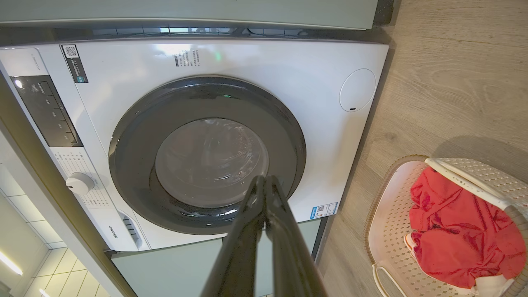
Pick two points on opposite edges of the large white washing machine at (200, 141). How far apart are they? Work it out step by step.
True size ≈ 81.4 cm
Edge pixels: (46, 148), (361, 135)
Apparent size = √((361 - 46)² + (148 - 135)²) = 315 px
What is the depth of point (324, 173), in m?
0.67
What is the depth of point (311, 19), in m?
0.45
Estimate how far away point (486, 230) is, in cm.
31.3
